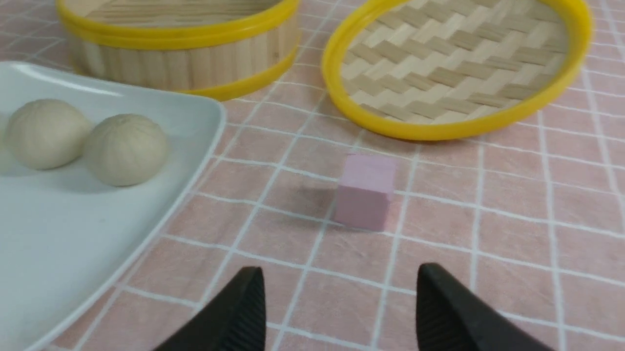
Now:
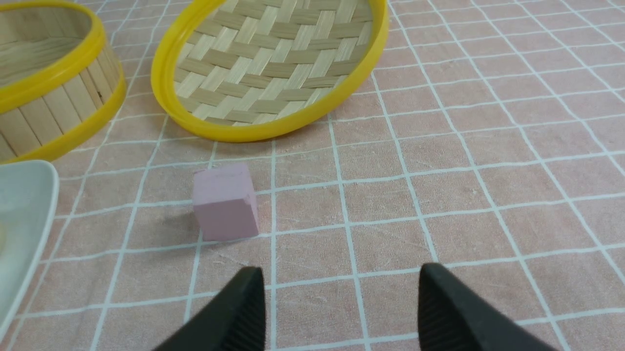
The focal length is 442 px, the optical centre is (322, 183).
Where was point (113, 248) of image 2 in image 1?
[250, 199]
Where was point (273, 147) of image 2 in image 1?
[417, 151]
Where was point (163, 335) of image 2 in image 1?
[276, 292]
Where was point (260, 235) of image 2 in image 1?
[384, 232]
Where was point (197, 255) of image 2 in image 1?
[321, 231]
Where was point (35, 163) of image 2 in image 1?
[208, 102]
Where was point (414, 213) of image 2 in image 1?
[549, 264]
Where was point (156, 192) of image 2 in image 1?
[299, 160]
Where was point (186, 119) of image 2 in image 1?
[344, 100]
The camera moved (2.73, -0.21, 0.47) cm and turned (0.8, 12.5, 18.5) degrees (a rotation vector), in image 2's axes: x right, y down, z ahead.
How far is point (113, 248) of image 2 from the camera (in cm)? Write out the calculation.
Match in image 1: (250, 199)
Lens distortion: small
With the camera's turn undone = (250, 199) rotated by (-0.8, -12.5, -18.5) degrees = (158, 246)
Parallax in x = 158 − 113 = 45 px
Pixels from centre = 158 − 322 = -164 px
Depth = (focal length × move right − pixels from centre × move ahead) ÷ parallax = (442 × 2.73 − (-164) × 0.47) ÷ 45 = (1206.66 − (-77.08)) ÷ 45 = 1283.74 ÷ 45 = 28.5 cm
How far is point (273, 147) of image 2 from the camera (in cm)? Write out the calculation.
Match in image 1: (417, 151)
Lens distortion: small
With the camera's turn undone = (417, 151) rotated by (-0.8, -12.5, -18.5) degrees = (307, 145)
Parallax in x = 307 − 273 = 34 px
Pixels from centre = 307 − 322 = -15 px
Depth = (focal length × move right − pixels from centre × move ahead) ÷ parallax = (442 × 2.73 − (-15) × 0.47) ÷ 34 = (1206.66 − (-7.05)) ÷ 34 = 1213.71 ÷ 34 = 35.7 cm
